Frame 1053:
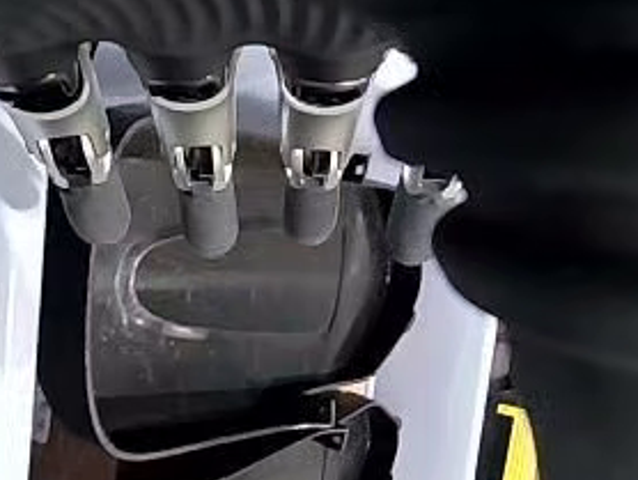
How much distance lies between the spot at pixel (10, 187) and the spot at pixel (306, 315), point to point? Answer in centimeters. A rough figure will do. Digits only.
26

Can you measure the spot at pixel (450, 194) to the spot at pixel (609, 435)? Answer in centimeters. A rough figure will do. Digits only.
10

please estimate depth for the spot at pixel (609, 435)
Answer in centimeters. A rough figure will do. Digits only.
6

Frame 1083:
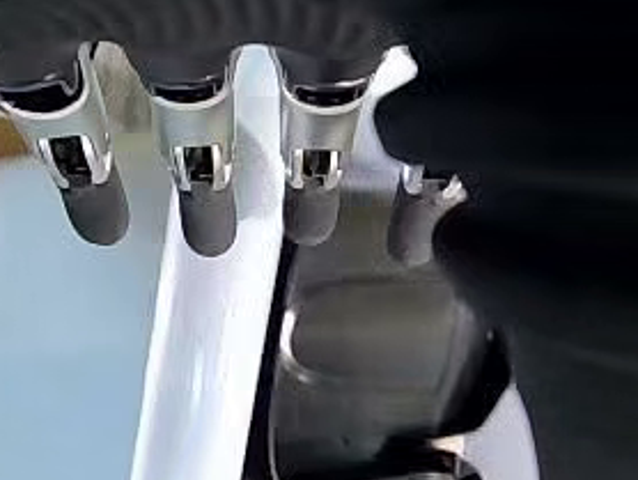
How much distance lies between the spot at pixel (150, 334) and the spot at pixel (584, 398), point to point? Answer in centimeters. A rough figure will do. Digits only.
14

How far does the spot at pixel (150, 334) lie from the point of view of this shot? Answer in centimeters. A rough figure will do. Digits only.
18

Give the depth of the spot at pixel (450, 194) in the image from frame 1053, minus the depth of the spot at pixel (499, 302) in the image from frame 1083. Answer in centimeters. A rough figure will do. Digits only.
9

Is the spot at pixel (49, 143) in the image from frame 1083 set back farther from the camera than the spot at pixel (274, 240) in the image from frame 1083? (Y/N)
N

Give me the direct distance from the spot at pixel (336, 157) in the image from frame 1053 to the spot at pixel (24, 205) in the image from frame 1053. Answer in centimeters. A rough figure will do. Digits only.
7

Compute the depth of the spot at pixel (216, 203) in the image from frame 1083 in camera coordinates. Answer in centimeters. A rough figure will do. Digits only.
16

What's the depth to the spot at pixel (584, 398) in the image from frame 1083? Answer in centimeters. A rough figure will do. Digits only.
6

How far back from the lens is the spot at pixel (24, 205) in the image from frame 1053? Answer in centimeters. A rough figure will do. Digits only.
16

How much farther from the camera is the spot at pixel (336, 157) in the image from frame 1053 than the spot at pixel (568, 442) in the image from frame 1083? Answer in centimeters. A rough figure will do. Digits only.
10

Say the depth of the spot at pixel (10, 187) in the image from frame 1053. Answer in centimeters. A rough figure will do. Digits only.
16

